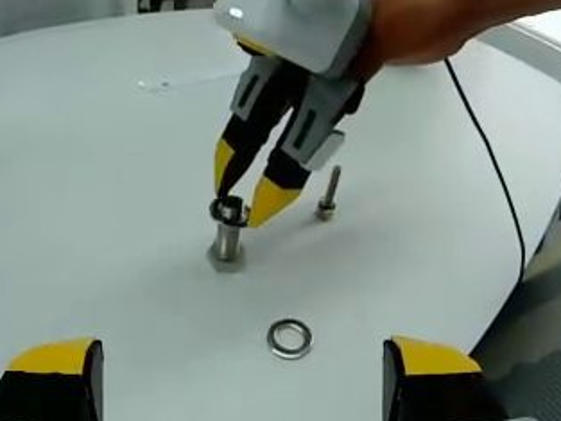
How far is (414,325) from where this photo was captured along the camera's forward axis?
31.2 centimetres

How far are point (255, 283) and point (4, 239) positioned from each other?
24.1cm

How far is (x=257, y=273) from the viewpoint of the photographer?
32.8cm

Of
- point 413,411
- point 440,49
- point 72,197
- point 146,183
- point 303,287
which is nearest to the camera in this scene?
point 413,411

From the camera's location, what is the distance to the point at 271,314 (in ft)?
0.981

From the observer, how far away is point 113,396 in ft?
0.713

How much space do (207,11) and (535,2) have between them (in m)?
1.116

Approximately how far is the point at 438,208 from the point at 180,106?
394mm

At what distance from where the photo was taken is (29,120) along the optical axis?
1.476 feet

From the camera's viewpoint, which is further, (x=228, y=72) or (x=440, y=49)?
(x=228, y=72)

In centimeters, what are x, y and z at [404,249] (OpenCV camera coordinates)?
(13.0, 4.2, 38.4)

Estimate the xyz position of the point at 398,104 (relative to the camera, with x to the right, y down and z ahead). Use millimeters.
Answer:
(236, -202, 701)

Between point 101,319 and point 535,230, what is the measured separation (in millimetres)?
539

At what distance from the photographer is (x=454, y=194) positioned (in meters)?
0.483

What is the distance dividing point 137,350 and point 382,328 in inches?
7.75

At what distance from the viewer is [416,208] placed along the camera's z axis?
0.441 m

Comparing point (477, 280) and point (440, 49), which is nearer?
point (440, 49)

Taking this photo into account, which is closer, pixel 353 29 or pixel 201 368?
pixel 353 29

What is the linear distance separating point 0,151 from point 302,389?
44.4 centimetres

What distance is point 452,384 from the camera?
0.276 feet

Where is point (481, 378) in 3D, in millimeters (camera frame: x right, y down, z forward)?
(55, 45, 84)

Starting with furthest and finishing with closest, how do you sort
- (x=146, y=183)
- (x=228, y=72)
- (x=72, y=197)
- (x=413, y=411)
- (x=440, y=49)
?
(x=228, y=72) → (x=146, y=183) → (x=72, y=197) → (x=440, y=49) → (x=413, y=411)

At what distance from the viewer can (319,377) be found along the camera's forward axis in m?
0.262
